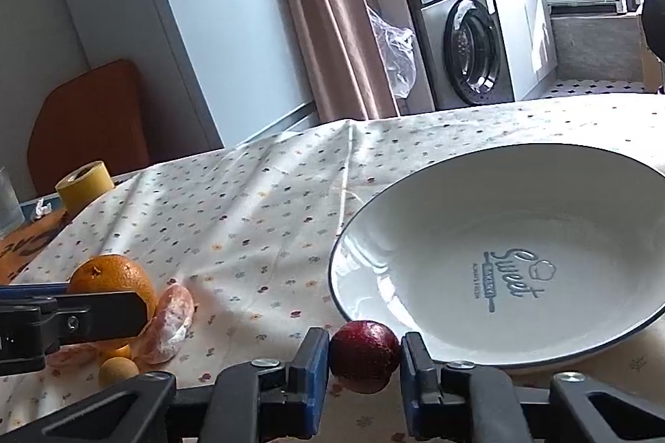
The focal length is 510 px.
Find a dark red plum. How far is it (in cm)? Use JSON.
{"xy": [364, 355], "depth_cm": 12.7}
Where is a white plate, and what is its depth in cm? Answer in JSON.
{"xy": [614, 192], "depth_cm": 29.3}
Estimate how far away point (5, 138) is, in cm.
115.8
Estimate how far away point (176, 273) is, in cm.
39.4
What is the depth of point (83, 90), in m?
1.183
